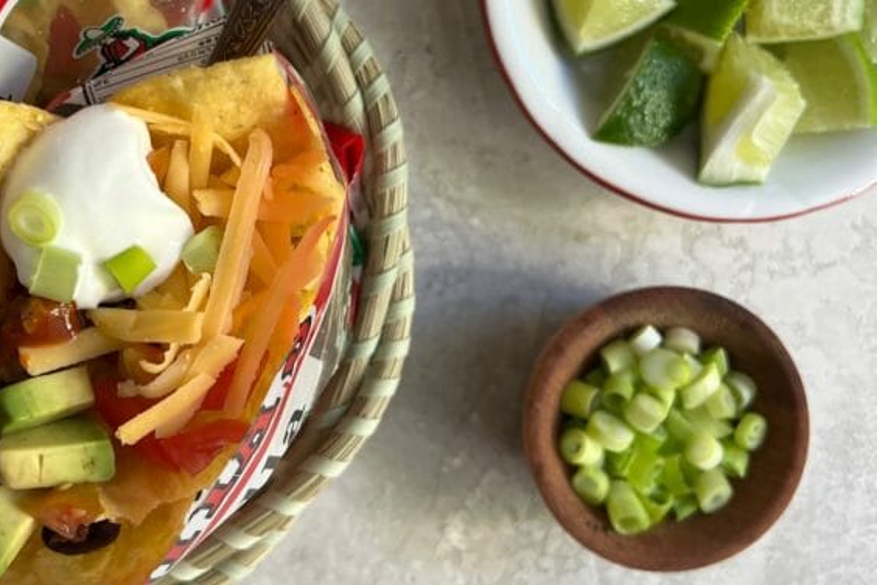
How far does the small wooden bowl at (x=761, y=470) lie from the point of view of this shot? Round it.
50 centimeters
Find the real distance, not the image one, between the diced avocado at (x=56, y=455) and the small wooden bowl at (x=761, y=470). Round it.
21 centimeters
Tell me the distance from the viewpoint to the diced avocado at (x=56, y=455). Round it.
41 centimeters
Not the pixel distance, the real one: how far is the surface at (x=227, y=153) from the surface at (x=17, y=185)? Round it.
5 centimeters
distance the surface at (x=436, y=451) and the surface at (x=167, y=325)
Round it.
14 centimeters
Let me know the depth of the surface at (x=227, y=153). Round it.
42 centimeters
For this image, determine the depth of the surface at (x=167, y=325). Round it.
41 centimeters
